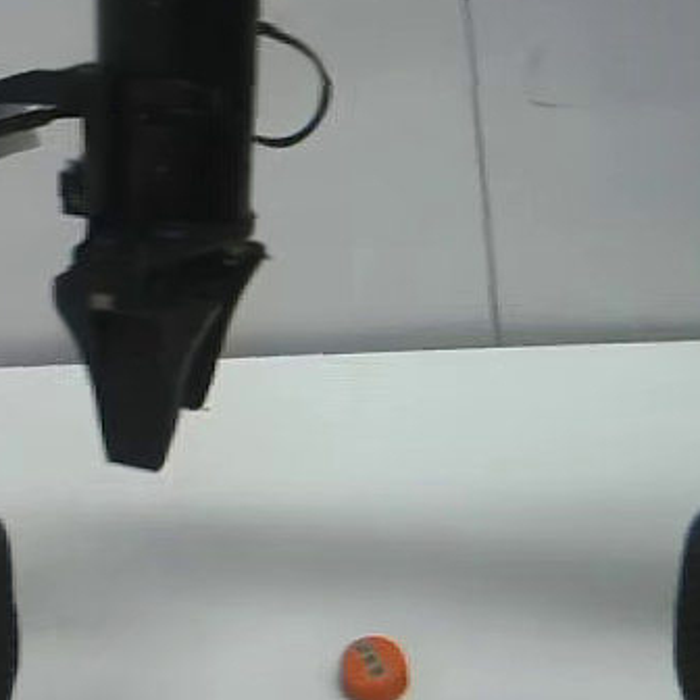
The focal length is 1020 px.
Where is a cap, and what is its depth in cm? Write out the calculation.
Position in the image: (369, 669)
Edge pixels: (340, 671), (409, 671)
Size in pixels = 409 - 340 = 69 px
Actual size ~ 3.1 cm
Distance from the camera = focal length * actual size / size in pixels = 1020 * 3.1 / 69 = 45.8 cm
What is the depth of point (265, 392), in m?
0.71
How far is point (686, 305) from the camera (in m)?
0.71
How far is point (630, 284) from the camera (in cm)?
71.0
